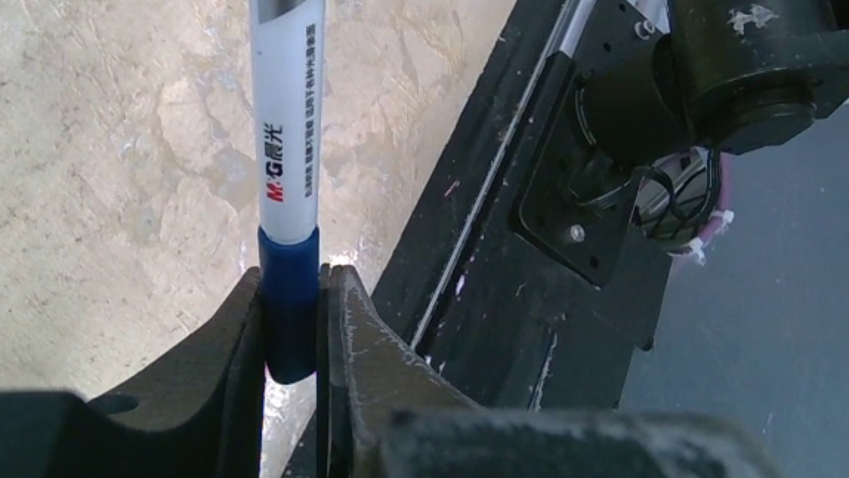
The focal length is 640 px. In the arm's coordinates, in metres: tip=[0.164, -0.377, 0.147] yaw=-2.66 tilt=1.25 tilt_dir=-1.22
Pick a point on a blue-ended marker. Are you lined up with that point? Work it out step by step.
Blue-ended marker: pixel (289, 3)
Going straight down, the gripper lands at: (193, 339)
Gap right in the picture: about -0.031 m, after correcting for the viewing angle (in raw pixels, the point is right of the landing spot)
Gap up in the picture: about 0.016 m
Picture right, in the arm's axes = (cos(yaw), sin(yaw)) = (cos(-2.66), sin(-2.66)) = (-0.886, -0.463)
Picture up, in the arm's axes = (-sin(yaw), cos(yaw)) = (0.463, -0.886)
Move = gap right * picture right + gap up * picture up = -0.031 * (-0.886, -0.463) + 0.016 * (0.463, -0.886) = (0.035, 0.000) m
Goal = tip + move = (0.164, -0.377) + (0.035, 0.000) = (0.199, -0.377) m
Distance to move = sqrt(0.035^2 + 0.000^2) = 0.035 m
Lined up (within 0.02 m)? 0.035 >= 0.02, so no
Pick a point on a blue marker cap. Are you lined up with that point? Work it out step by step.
Blue marker cap: pixel (289, 261)
Going straight down, the gripper lands at: (193, 339)
Gap right in the picture: about -0.015 m, after correcting for the viewing angle (in raw pixels, the point is right of the landing spot)
Gap up in the picture: about -0.005 m, after correcting for the viewing angle (in raw pixels, the point is above the landing spot)
Picture right, in the arm's axes = (cos(yaw), sin(yaw)) = (cos(-2.66), sin(-2.66)) = (-0.886, -0.463)
Picture up, in the arm's axes = (-sin(yaw), cos(yaw)) = (0.463, -0.886)
Move = gap right * picture right + gap up * picture up = -0.015 * (-0.886, -0.463) + (-0.005) * (0.463, -0.886) = (0.011, 0.011) m
Goal = tip + move = (0.164, -0.377) + (0.011, 0.011) = (0.175, -0.366) m
Distance to move = sqrt(0.011^2 + 0.011^2) = 0.016 m
Lined up (within 0.02 m)? 0.016 < 0.02, so yes
